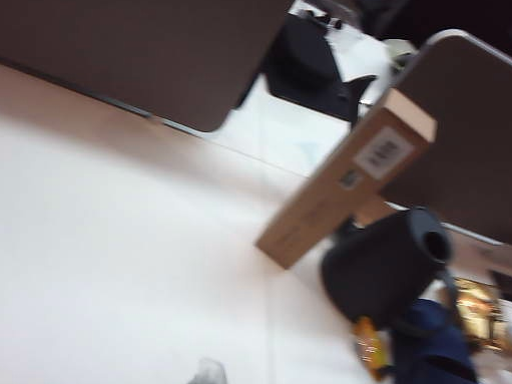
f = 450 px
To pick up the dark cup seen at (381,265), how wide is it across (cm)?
12.6 cm.
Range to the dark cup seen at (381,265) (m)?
0.629 m.
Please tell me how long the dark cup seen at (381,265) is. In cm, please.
19.2 cm.
